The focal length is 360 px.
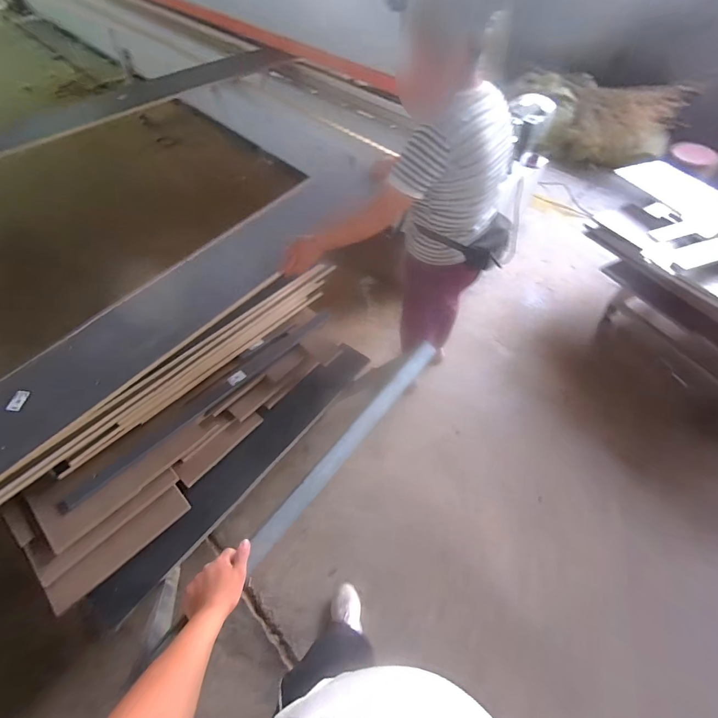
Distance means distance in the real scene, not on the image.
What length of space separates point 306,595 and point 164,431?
2.814 feet

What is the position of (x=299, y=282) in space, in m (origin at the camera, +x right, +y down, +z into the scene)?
(-0.258, -0.333, 1.565)

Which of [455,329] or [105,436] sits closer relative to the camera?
[105,436]

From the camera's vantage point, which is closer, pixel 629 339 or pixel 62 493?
pixel 62 493

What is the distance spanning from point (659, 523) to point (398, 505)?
1366mm

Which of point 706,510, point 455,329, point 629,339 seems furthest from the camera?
point 455,329

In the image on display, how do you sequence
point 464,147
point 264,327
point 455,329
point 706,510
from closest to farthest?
point 464,147, point 264,327, point 706,510, point 455,329

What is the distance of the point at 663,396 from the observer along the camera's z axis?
193.8 cm

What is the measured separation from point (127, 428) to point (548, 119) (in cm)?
270.9

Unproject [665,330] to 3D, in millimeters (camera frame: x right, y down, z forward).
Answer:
(1779, -167, 2075)

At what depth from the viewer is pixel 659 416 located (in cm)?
192.7

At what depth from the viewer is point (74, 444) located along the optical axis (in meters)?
1.096

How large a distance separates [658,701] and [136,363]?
8.614 feet

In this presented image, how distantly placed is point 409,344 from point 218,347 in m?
0.774

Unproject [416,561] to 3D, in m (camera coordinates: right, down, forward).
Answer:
(0.245, 0.868, 1.530)

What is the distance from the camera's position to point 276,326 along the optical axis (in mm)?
1538

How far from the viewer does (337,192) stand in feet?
7.918

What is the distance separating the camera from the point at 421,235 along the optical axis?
1267 mm

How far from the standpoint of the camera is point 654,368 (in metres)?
1.971

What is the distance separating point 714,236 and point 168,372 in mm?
2518

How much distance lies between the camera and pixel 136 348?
55.81 inches

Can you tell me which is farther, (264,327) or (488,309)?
(488,309)

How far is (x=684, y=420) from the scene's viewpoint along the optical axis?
71.85 inches
